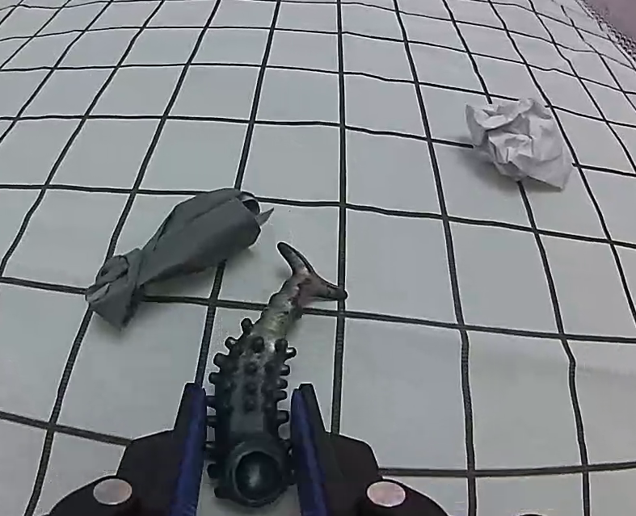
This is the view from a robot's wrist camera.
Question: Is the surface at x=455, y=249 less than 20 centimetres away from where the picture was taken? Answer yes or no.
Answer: yes

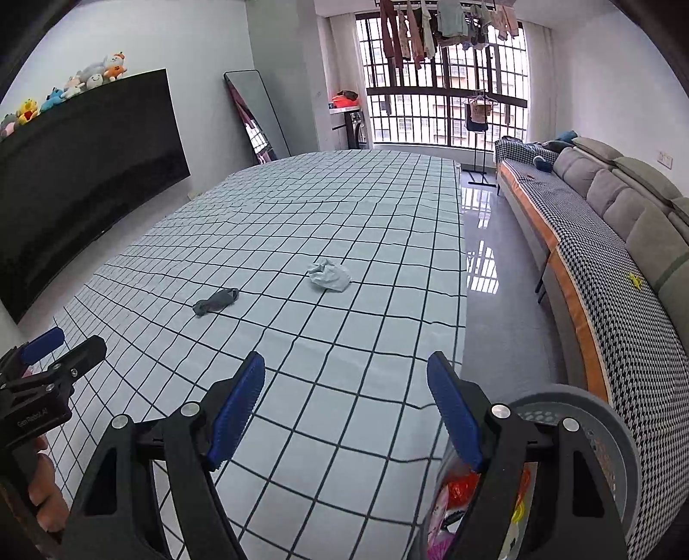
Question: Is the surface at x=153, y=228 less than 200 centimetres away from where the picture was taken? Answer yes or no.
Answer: yes

